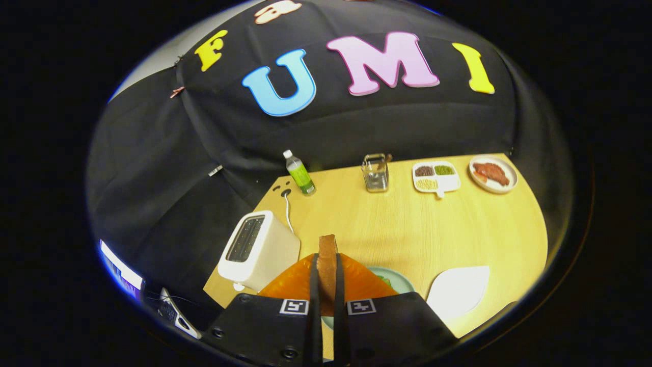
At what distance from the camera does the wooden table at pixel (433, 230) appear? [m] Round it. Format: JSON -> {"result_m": 0.34}
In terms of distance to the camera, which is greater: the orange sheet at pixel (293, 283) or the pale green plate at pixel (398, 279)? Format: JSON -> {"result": "pale green plate"}
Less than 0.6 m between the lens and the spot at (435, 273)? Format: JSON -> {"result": true}
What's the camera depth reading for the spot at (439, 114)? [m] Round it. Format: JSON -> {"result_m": 0.46}
